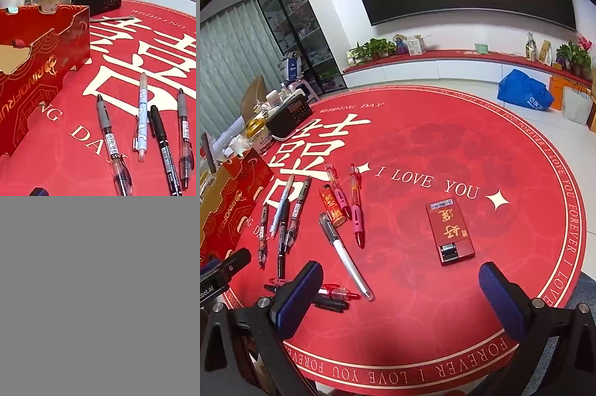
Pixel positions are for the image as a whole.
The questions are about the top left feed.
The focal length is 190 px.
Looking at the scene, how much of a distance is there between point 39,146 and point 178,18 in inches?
19.41

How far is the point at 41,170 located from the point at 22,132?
53mm

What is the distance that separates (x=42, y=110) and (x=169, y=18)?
0.426m

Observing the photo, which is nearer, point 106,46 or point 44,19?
point 44,19

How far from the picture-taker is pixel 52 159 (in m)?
0.187

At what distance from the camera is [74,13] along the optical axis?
10.81 inches

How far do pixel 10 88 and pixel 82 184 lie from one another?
0.375 ft

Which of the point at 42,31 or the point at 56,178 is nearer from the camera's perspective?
the point at 56,178

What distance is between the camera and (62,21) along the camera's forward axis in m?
0.294

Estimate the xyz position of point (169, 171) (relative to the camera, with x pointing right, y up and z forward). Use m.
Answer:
(0.067, -0.069, 0.161)

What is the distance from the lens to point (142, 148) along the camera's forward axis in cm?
18.1

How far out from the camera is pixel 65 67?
258 mm

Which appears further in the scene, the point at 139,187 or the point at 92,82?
the point at 92,82

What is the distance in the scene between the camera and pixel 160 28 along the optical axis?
1.362 ft

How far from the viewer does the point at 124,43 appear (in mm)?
353

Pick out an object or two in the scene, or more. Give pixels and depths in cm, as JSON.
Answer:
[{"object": "black marker", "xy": [168, 163], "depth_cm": 16.7}, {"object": "open red cardboard box", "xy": [3, 110], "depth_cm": 16.9}, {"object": "white patterned pen", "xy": [142, 116], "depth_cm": 21.1}]

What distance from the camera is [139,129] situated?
19.9 cm

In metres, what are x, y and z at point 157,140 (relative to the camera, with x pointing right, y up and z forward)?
(0.063, -0.045, 0.192)
